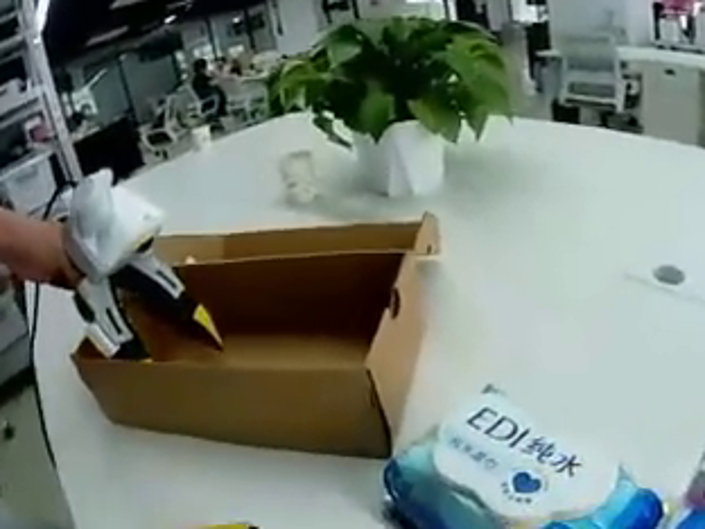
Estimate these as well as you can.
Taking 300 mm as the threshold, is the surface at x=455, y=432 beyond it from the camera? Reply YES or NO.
NO.
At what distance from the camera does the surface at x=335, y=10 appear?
5359 mm.
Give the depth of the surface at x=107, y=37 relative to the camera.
4612 mm.
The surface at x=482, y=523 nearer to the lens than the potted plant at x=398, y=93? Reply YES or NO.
YES.
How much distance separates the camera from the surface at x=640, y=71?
2524 mm.
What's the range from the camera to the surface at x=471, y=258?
556 mm.
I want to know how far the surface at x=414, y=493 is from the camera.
247 mm.
